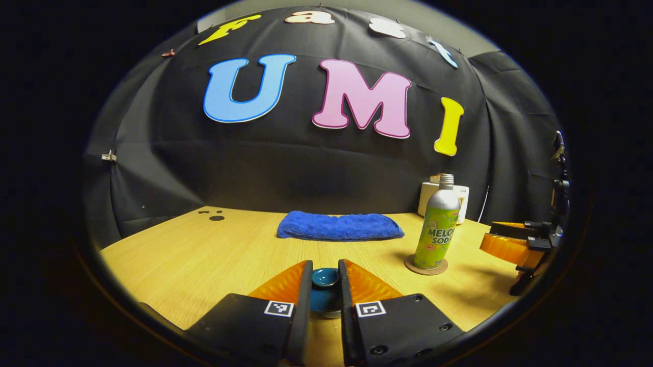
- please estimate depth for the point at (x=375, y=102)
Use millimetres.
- 467 millimeters
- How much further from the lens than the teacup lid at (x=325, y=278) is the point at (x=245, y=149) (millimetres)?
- 360 millimeters
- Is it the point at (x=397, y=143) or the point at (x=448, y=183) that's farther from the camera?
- the point at (x=397, y=143)
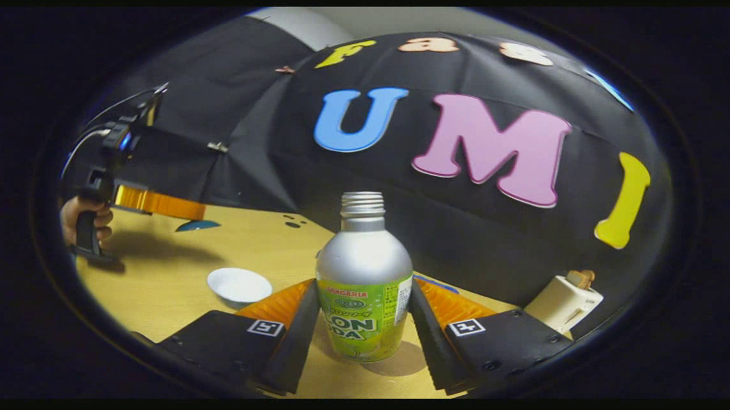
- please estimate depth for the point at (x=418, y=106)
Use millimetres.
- 484 millimeters
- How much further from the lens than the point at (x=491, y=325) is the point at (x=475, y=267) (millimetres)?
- 364 millimeters
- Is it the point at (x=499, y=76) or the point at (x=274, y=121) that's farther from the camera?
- the point at (x=274, y=121)
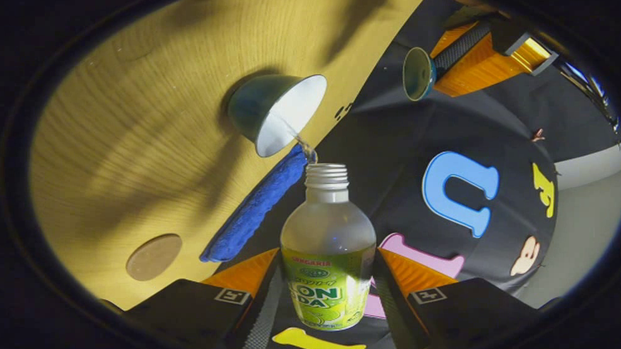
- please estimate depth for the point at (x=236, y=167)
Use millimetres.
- 252 millimeters
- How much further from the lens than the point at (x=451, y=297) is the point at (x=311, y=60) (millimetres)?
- 154 millimeters
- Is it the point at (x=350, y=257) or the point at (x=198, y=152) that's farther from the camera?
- the point at (x=198, y=152)
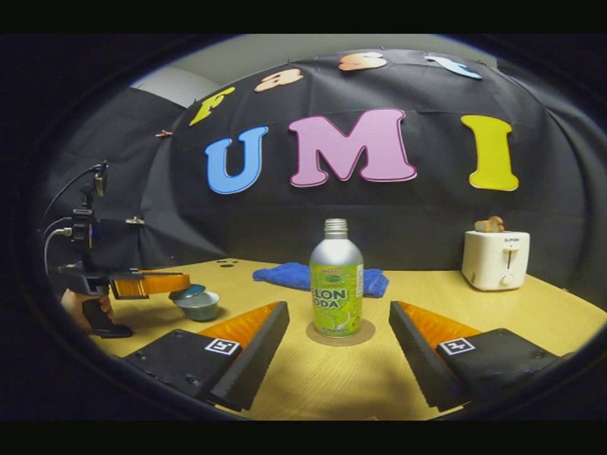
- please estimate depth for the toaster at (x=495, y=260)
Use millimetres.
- 239 millimeters
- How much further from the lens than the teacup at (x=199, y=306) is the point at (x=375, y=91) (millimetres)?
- 179 millimeters
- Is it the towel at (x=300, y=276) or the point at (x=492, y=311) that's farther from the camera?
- the towel at (x=300, y=276)
